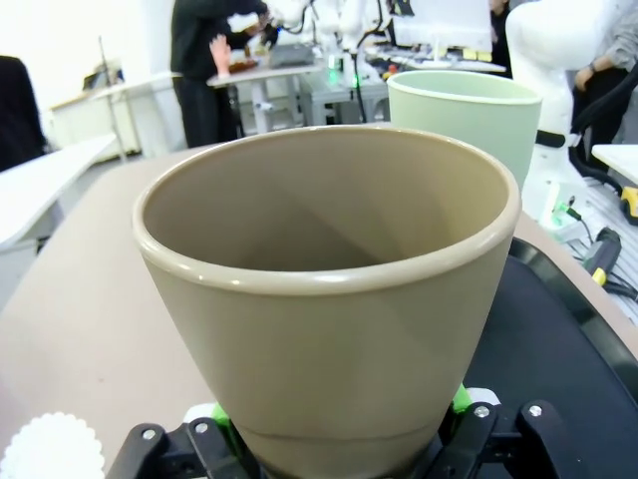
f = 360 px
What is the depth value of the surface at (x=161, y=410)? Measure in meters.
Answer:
0.200 meters
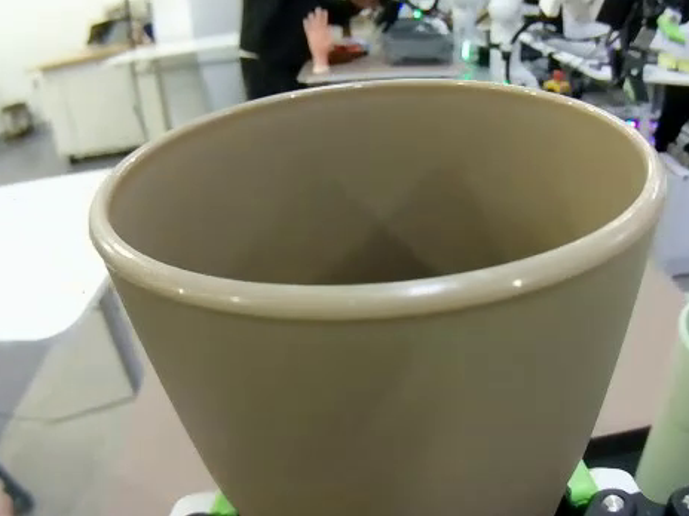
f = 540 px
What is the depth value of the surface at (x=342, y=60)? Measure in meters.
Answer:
1.922 meters
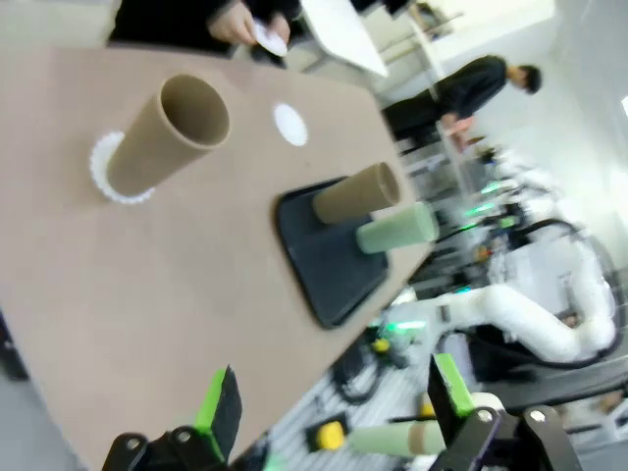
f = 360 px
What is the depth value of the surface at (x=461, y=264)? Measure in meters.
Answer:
2.768 meters
